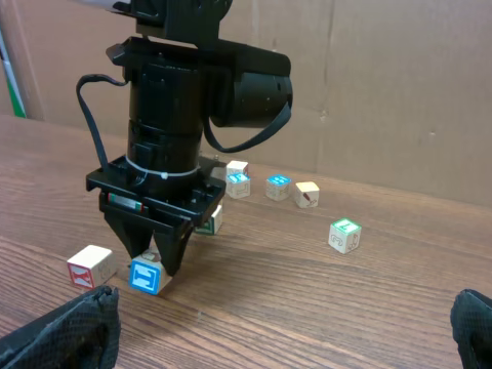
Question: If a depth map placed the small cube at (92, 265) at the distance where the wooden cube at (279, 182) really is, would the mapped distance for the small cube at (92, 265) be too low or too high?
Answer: too high

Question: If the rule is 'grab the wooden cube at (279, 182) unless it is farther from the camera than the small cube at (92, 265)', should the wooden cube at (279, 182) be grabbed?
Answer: no

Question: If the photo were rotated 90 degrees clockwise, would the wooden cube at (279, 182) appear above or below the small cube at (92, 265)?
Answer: below

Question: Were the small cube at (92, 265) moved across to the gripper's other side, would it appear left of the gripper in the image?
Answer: no

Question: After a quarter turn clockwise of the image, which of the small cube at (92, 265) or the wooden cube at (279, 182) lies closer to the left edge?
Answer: the small cube

